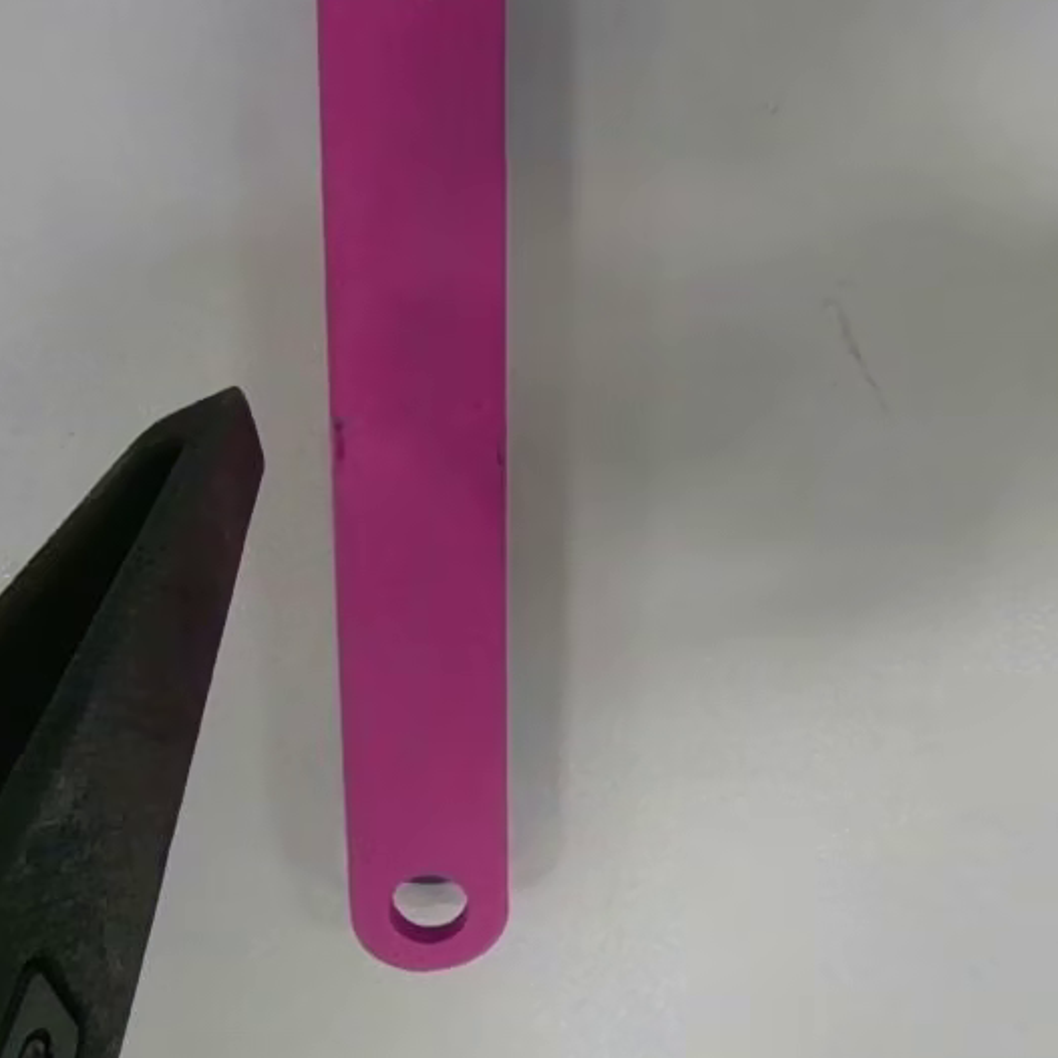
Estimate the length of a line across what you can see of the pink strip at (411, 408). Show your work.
Real size ≈ 1.9 cm
Edges: (332, 408), (504, 408)
Size in pixels = 504 - 332 = 172 px
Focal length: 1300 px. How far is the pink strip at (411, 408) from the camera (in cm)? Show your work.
Depth = focal length · real size / size in pixels = 1300 · 1.9 / 172 = 14.4 cm
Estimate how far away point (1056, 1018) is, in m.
0.190
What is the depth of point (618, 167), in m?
0.153
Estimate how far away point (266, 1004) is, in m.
0.173
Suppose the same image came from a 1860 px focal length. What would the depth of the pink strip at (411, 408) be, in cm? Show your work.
Depth = focal length · real size / size in pixels = 1860 · 1.9 / 172 = 20.5 cm
